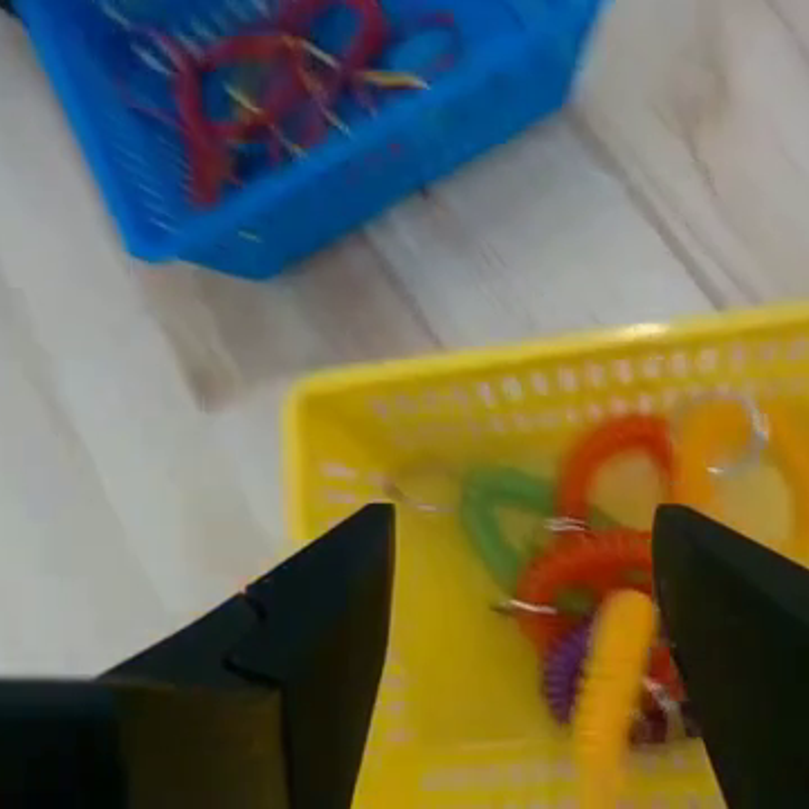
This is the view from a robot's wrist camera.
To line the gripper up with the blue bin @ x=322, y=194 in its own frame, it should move 2.0 in left and 1.6 in up.
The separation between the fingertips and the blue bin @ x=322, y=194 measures 5.5 in.
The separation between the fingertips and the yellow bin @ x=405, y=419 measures 3.5 in.
